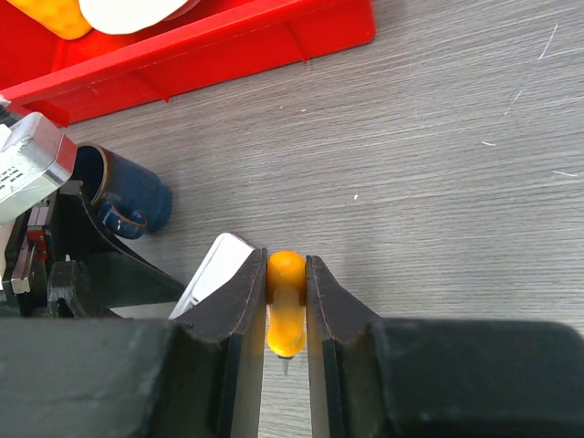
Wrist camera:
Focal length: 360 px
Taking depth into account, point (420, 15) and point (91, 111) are 34 centimetres apart.
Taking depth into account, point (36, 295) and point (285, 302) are 14 centimetres apart.
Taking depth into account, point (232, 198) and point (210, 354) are 27 centimetres apart.
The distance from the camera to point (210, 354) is 5 centimetres.
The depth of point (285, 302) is 14 centimetres.
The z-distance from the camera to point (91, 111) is 38 centimetres.
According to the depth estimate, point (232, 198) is 31 centimetres from the camera.
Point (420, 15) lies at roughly 28 centimetres from the camera.
